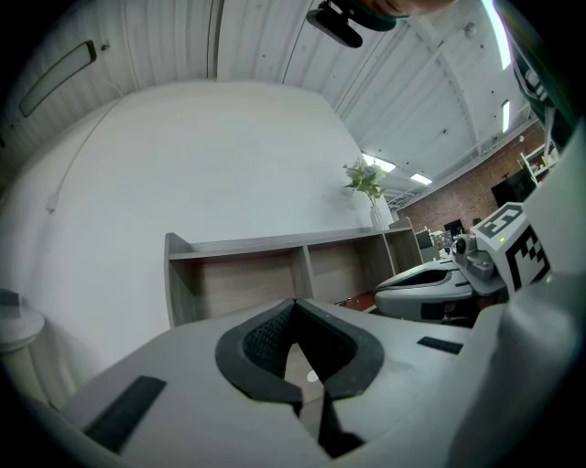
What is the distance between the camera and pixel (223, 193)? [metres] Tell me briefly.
Relative to the camera, pixel (223, 193) sits at a depth of 0.459 m.

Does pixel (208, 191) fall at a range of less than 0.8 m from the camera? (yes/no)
yes

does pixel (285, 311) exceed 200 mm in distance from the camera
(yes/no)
no

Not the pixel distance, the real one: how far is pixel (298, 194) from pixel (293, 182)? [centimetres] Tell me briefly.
The distance separating pixel (298, 194) and pixel (293, 182) is roughly 6.1 cm.

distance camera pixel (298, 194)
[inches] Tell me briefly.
Relative to the camera, pixel (298, 194) sits at a depth of 21.9 in.

